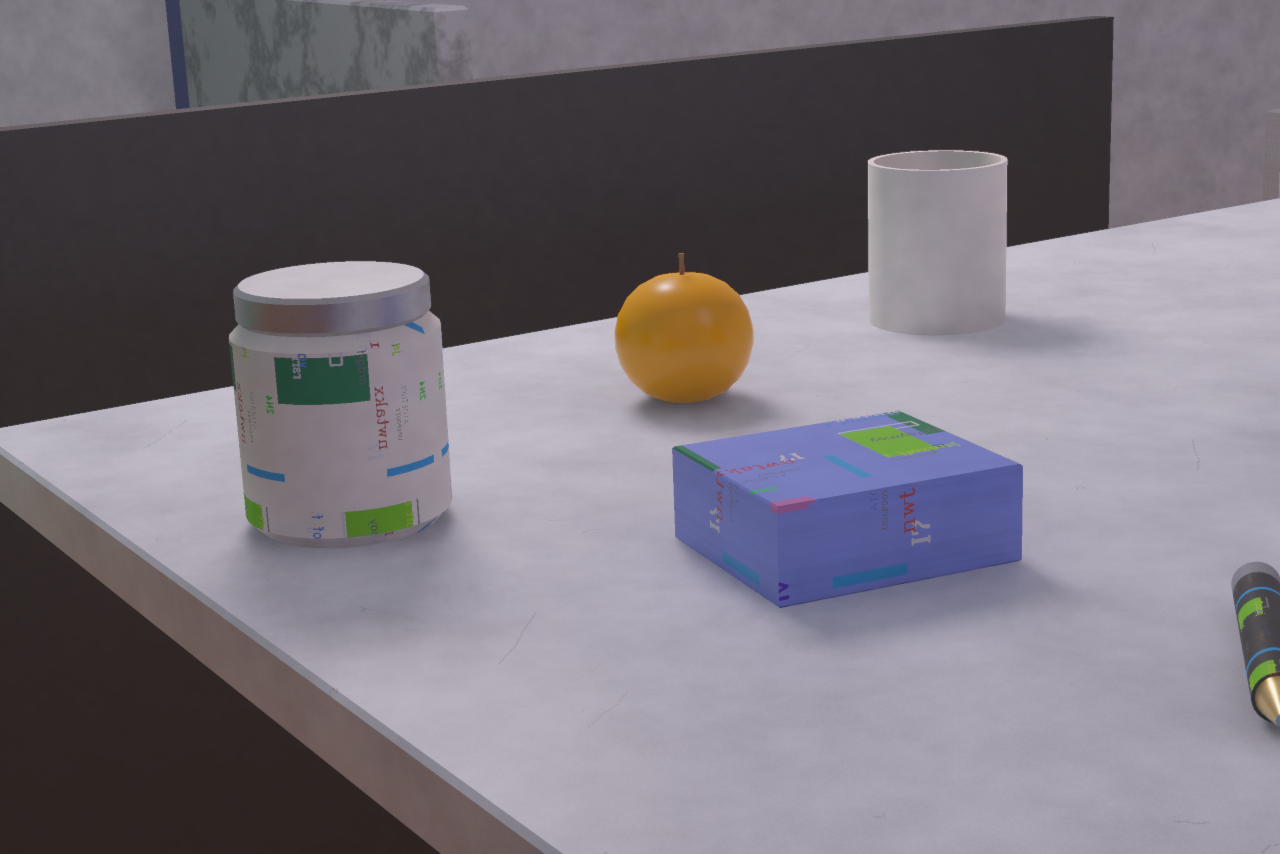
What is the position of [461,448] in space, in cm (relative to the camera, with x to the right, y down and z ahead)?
(-8.1, 1.0, 91.5)

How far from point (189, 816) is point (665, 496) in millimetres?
616

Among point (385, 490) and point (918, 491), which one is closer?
point (918, 491)

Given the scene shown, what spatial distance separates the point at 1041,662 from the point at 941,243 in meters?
0.46

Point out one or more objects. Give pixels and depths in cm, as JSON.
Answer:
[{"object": "jar", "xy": [340, 403], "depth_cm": 76.5}, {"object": "mug", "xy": [937, 242], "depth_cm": 107.9}]

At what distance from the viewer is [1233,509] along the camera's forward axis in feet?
2.59

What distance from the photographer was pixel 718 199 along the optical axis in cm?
145.2

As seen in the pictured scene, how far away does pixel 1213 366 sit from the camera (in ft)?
3.30

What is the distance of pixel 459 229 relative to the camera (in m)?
1.34

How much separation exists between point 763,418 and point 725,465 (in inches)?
7.99

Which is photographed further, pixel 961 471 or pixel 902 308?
pixel 902 308

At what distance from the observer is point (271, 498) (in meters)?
0.78

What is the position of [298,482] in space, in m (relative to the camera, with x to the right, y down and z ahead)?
(-0.131, 0.021, 0.775)

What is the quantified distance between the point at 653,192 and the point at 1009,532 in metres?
0.72

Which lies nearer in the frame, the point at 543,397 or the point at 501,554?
the point at 501,554

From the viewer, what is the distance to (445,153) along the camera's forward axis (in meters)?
1.32

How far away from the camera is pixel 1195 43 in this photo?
14.163ft

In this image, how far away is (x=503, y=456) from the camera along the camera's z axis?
90.0cm
